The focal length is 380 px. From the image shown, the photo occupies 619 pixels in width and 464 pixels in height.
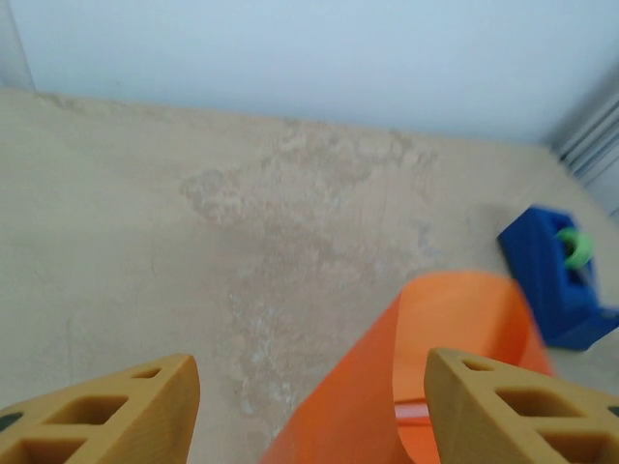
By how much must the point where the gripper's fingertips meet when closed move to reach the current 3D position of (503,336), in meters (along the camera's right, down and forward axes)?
(0.083, 0.011, 0.065)

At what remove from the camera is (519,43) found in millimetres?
585

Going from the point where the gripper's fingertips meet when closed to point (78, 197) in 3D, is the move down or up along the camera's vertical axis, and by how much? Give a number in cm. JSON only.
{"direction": "up", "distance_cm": 6.5}

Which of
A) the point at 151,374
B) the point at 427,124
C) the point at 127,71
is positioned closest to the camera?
the point at 151,374

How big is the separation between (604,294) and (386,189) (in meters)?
0.315

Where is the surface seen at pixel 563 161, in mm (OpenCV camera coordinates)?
(518, -136, 750)

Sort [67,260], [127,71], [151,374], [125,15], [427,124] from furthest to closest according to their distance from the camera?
1. [427,124]
2. [127,71]
3. [125,15]
4. [67,260]
5. [151,374]

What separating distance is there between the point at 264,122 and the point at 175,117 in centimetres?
11.5

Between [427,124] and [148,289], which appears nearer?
[148,289]

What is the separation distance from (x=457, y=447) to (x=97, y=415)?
0.072 m

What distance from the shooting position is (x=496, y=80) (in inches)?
24.95

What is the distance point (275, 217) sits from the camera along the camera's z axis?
41.1 cm

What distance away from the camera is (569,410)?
6.4cm

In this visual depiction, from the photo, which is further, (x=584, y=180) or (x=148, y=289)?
(x=584, y=180)

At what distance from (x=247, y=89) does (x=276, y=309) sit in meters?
0.352

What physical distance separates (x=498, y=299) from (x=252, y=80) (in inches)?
18.97

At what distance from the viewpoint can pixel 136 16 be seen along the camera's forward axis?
448 mm

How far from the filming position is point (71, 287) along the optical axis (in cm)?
30.2

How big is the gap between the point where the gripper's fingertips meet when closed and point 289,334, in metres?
0.243

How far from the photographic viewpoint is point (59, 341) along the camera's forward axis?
0.902ft

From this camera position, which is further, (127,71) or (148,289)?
(127,71)

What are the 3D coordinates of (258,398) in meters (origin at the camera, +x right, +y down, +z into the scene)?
(-0.036, 0.130, 0.289)

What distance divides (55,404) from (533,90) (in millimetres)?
803

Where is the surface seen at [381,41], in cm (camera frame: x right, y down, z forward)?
(10.8, -26.9, 53.4)

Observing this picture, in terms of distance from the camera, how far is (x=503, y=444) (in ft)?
0.192

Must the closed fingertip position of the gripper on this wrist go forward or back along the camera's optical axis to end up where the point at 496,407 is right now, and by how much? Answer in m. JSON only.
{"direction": "back", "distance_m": 0.030}

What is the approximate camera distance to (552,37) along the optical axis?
58.9 centimetres
